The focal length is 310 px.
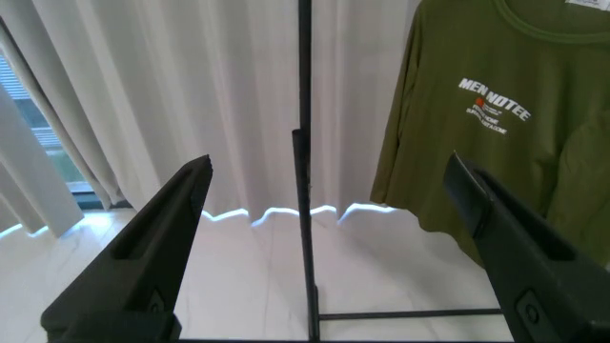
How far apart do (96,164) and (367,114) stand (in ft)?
3.99

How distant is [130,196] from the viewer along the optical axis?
146.4cm

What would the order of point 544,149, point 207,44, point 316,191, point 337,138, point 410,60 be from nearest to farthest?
point 544,149 → point 410,60 → point 207,44 → point 337,138 → point 316,191

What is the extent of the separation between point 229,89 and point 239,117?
4.87 inches

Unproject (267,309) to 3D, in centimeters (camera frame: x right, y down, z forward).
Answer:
(-13.1, 49.2, 111.3)

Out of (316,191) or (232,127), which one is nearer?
(232,127)

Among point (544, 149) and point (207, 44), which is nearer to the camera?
point (544, 149)

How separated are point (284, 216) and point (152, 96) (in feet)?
2.58

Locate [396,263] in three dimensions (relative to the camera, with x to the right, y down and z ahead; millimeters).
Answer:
(382, 370, 1262)

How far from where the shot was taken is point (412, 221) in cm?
145.7

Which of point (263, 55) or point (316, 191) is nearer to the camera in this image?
point (263, 55)

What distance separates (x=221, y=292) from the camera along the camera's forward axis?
1.18m

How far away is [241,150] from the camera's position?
52.35 inches

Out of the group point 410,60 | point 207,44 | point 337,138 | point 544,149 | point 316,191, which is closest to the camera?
point 544,149

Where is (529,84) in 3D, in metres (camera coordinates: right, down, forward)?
(0.381, -0.150, 0.516)

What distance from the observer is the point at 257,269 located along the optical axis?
4.164 ft

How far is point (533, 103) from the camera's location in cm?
52.0

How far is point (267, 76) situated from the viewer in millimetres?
1185

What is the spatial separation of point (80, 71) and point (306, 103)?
3.518ft

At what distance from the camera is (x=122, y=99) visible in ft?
3.85

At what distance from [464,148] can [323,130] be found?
0.71 m

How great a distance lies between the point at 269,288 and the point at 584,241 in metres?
0.96

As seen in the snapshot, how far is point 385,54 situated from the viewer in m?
1.14
